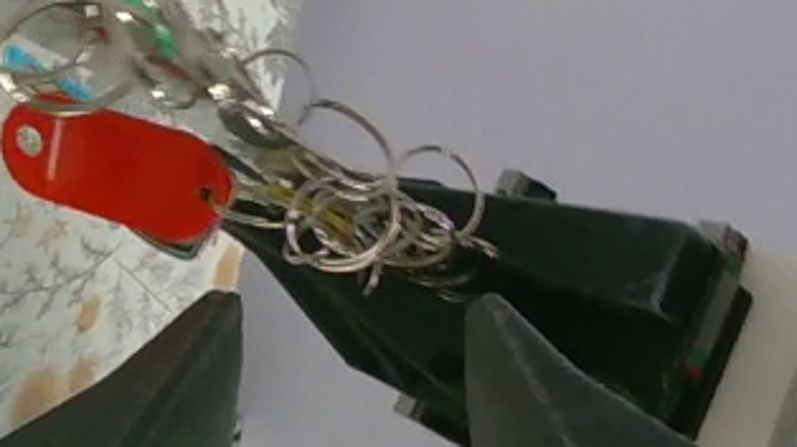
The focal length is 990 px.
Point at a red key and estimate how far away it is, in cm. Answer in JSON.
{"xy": [148, 179], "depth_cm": 19.5}
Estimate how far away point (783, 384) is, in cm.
20.6
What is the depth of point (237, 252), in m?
0.718
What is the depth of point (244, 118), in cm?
18.7
